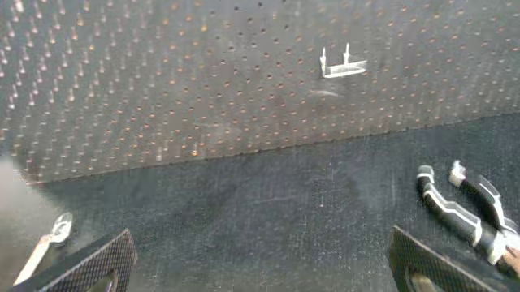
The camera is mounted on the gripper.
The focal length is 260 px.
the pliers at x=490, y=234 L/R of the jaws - right
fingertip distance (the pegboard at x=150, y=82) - 28 cm
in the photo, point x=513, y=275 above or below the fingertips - below
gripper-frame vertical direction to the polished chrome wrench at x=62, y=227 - down
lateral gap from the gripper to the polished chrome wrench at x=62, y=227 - 24 cm left
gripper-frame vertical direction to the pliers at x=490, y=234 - down
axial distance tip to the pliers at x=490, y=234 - 11 cm
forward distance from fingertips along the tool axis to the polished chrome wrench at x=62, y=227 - 15 cm
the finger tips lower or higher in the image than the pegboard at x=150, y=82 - lower
